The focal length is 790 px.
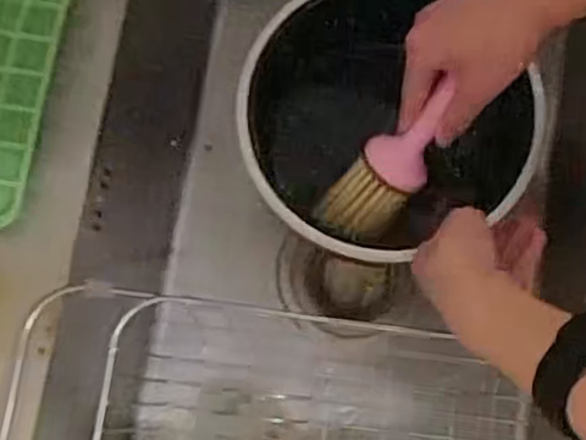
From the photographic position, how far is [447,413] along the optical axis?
22.13 inches

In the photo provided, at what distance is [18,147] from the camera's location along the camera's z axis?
52.5 centimetres

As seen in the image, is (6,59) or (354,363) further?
(354,363)

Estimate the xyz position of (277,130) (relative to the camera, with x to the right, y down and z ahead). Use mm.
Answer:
(-11, -74, 664)

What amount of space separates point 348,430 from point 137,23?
378 mm

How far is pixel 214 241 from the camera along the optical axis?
71.6cm

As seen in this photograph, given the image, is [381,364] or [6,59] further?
[381,364]

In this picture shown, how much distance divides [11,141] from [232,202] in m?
0.232

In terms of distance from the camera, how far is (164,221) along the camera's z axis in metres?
0.701

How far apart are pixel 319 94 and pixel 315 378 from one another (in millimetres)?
238

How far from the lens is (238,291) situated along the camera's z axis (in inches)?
28.26

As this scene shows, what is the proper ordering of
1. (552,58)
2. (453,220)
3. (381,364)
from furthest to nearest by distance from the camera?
(381,364)
(552,58)
(453,220)

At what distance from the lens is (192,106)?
2.279 ft

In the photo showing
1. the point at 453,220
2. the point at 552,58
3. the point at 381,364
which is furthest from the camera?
the point at 381,364

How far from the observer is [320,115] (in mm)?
661

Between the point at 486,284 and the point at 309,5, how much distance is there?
0.293 meters

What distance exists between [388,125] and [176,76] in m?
0.183

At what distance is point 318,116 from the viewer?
26.05 inches

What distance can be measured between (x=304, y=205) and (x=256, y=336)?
0.118 meters

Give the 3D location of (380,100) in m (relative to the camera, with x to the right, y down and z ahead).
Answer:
(0.073, -0.098, 0.658)

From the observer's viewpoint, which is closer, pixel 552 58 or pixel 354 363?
pixel 552 58

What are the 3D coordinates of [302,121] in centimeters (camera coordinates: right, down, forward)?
(0.9, -8.1, 66.2)

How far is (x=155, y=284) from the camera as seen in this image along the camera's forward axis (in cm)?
69.6
